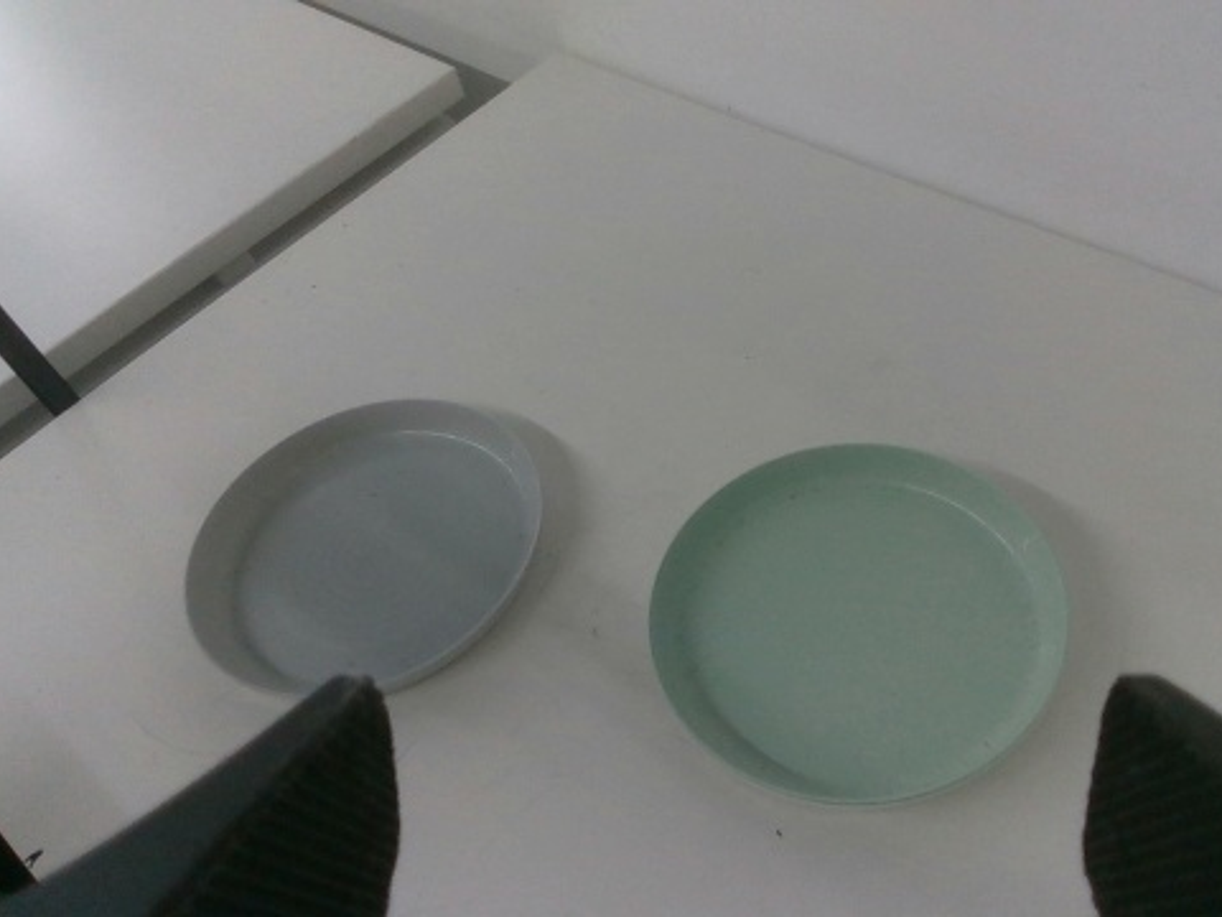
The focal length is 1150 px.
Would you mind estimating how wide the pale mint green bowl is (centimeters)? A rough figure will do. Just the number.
18
